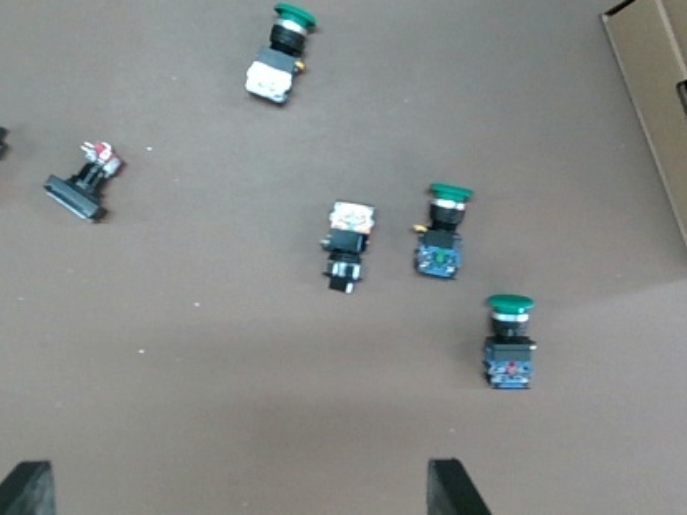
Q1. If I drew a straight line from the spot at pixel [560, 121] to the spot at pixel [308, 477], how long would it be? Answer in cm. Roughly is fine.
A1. 39 centimetres

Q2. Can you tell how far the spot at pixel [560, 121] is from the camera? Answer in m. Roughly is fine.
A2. 0.57 metres

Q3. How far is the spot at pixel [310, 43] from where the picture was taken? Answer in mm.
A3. 558 millimetres

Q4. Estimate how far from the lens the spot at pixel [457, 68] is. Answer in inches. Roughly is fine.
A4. 22 inches

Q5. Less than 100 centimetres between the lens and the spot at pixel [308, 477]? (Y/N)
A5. Y

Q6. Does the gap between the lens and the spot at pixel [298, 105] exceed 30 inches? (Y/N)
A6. N

